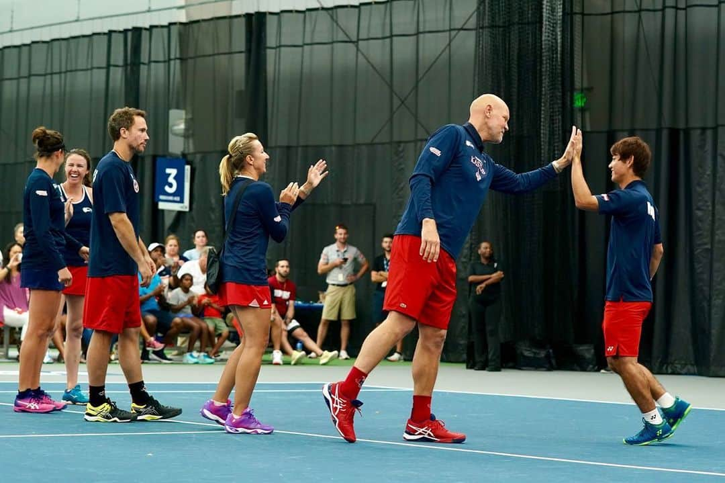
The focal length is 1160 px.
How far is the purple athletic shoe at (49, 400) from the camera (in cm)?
760.9
